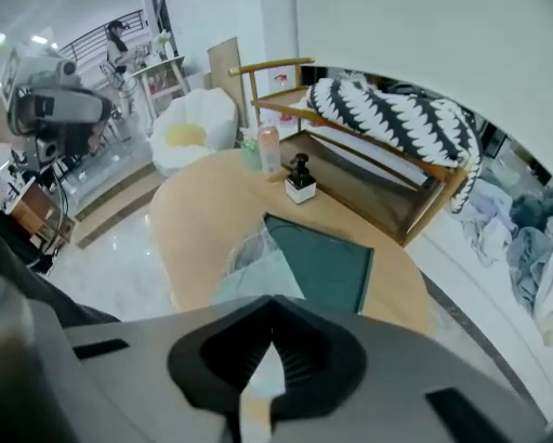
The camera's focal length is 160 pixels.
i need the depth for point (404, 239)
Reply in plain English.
About 383 millimeters from the camera.

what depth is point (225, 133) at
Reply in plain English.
Estimated at 1205 millimeters.

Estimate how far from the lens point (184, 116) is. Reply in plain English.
It's roughly 1323 millimeters from the lens.

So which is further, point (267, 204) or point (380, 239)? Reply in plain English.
Point (267, 204) is further.

